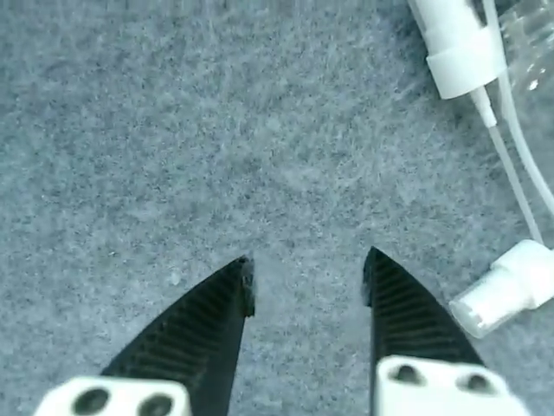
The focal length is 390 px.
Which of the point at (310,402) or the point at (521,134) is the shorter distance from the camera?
The point at (521,134).

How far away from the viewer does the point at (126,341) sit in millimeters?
191 mm.

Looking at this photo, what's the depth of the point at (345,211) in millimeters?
167 mm.

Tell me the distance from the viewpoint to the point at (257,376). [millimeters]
188 mm.

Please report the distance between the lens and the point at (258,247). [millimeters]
174 mm.

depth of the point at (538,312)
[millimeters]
169 mm.

